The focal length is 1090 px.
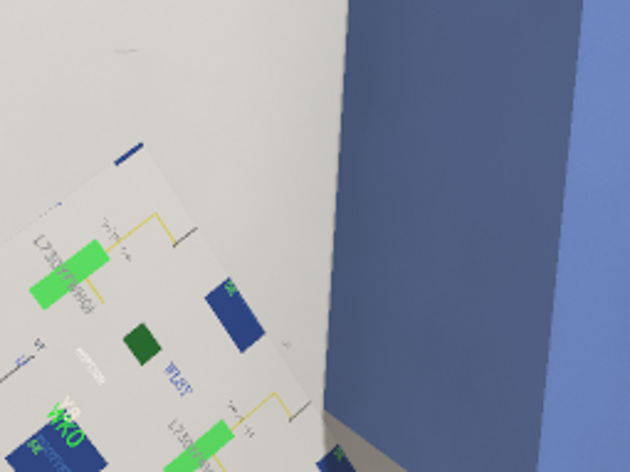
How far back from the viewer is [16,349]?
0.875 feet

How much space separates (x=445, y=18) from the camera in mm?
253

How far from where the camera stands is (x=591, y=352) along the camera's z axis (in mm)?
234

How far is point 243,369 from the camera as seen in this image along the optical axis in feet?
0.984
